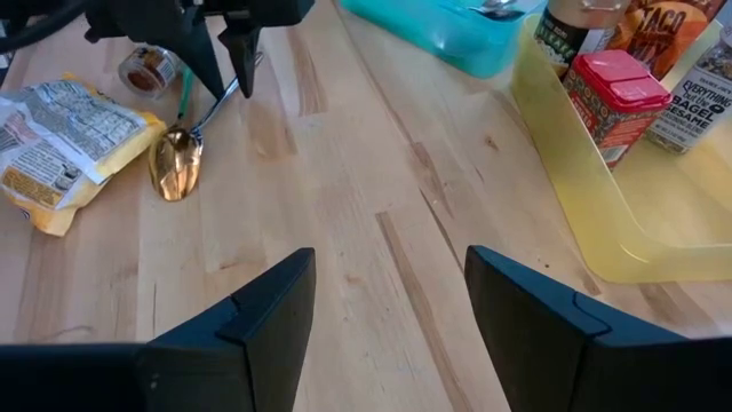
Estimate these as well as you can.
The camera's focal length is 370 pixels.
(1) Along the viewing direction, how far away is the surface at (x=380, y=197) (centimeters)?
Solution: About 30.8 centimeters.
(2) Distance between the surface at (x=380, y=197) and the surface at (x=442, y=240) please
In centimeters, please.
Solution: About 6.2 centimeters.
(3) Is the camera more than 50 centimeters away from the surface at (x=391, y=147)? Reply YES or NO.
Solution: NO.
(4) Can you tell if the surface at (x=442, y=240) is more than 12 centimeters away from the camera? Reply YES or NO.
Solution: YES.
